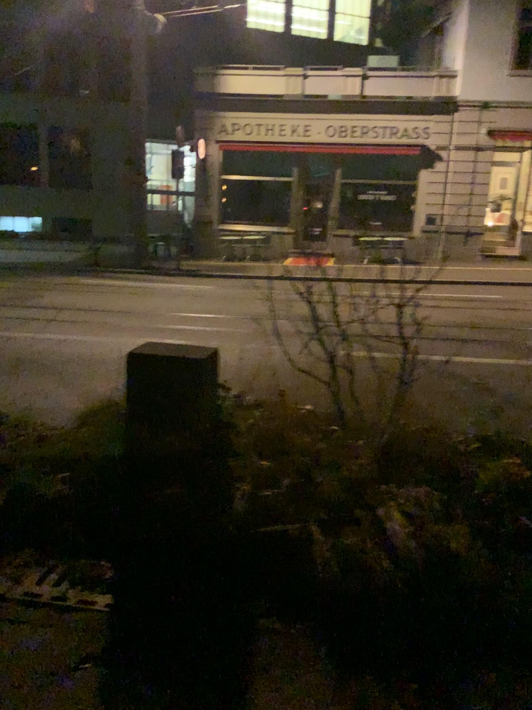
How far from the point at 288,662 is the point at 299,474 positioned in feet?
3.03

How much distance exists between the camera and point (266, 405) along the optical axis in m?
3.16

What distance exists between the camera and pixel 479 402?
2.97 metres

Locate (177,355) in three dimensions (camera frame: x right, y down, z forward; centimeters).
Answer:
(-44, 4, 295)

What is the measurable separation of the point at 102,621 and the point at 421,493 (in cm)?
139

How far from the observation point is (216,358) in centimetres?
301

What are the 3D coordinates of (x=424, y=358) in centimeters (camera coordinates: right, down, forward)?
(80, 5, 297)

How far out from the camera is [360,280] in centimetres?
266

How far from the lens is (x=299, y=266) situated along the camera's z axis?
2639 mm

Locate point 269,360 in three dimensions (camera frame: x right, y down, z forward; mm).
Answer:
(20, 67, 2967)

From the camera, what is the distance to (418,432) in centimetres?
298

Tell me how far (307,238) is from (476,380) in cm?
113

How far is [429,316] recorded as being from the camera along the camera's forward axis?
3.15 m

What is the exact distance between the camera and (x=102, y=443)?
9.83 feet

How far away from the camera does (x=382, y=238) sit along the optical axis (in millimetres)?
3000
